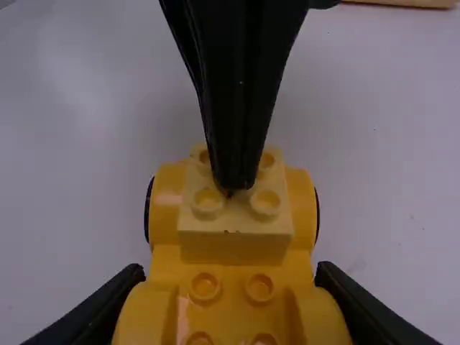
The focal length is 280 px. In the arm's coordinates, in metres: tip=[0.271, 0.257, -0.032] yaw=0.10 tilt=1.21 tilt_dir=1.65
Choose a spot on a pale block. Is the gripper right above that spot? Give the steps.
Pale block: at (236, 243)
Going straight down, the gripper lands at: (232, 279)
Offset right in the image ~ 0.000 m
Offset up in the image ~ -0.001 m
Image right, in the arm's axes = (cos(yaw), sin(yaw)) = (cos(0.10), sin(0.10)) = (0.995, 0.100)
Image up, in the arm's axes = (-sin(yaw), cos(yaw)) = (-0.100, 0.995)
Move = offset right * image right + offset up * image up = 0.000 * (0.995, 0.100) + (-0.001) * (-0.100, 0.995) = (0.000, -0.001) m
Target = tip + move = (0.271, 0.257) + (0.000, -0.001) = (0.271, 0.256) m
Distance to move = sqrt(0.000**2 + (-0.001)**2) = 0.001 m
Lined up (within 0.02 m)? 0.001 < 0.02, so yes
